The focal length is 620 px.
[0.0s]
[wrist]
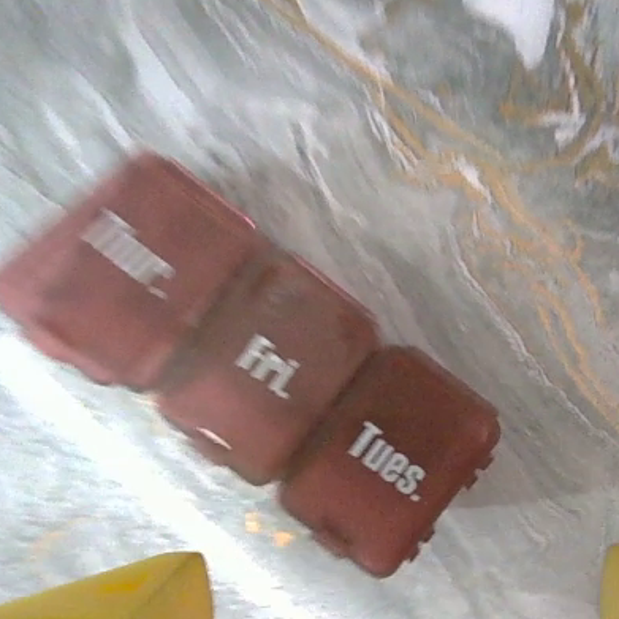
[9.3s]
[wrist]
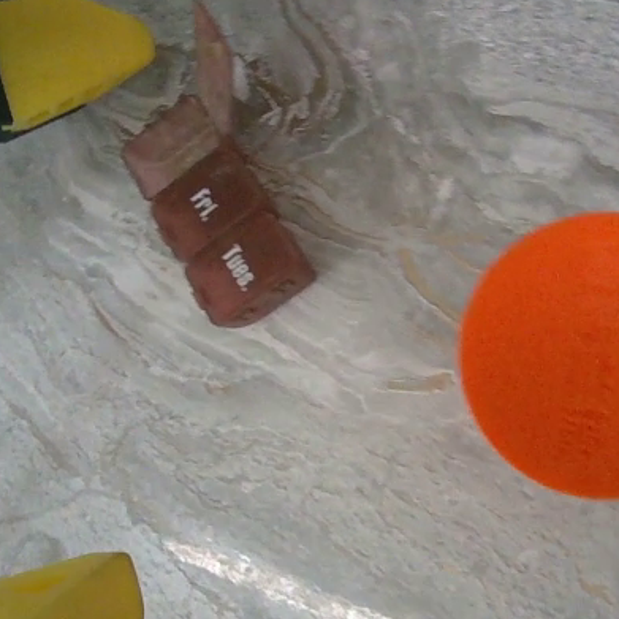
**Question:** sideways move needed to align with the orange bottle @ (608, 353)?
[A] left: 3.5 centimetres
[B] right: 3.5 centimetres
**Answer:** B

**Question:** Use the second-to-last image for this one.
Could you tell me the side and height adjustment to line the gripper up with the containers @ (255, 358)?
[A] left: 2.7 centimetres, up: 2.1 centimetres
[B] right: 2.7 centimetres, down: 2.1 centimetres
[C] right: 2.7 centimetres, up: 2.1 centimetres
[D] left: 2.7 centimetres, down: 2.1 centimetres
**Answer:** A

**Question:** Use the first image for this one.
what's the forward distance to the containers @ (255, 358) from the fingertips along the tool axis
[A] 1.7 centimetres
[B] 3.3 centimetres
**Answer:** B

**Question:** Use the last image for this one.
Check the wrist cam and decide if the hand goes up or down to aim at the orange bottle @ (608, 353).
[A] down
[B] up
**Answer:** B

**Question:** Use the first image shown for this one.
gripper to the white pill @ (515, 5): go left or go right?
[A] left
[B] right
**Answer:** B

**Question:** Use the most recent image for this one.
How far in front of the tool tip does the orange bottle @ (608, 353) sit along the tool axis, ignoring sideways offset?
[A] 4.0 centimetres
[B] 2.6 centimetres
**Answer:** B

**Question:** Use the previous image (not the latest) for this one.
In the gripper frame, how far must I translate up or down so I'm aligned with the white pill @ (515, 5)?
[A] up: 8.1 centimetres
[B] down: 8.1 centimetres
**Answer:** A

